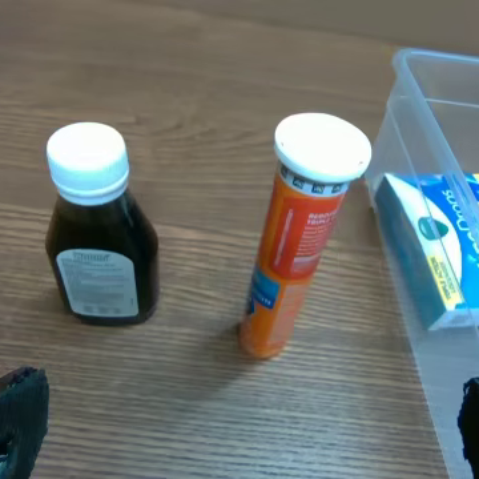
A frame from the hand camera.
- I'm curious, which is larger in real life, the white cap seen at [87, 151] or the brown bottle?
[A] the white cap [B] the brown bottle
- B
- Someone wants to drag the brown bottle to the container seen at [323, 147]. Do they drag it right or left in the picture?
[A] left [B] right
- B
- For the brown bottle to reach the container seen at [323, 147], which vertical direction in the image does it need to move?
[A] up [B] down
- A
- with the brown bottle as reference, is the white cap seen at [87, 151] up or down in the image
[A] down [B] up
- B
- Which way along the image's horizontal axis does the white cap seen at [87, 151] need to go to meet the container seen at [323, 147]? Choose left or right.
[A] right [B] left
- A
